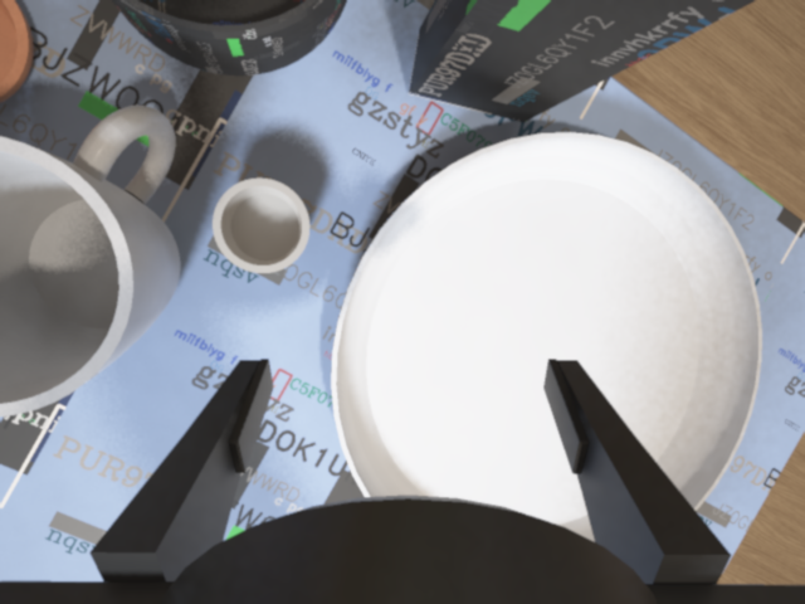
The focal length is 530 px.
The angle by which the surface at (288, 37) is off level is 90°.
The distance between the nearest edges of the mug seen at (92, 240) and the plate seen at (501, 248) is 7 centimetres.
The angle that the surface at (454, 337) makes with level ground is 0°.
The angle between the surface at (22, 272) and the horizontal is 83°.
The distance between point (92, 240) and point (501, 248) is 20 centimetres.
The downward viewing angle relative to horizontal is 77°.
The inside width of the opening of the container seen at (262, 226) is 3 centimetres.
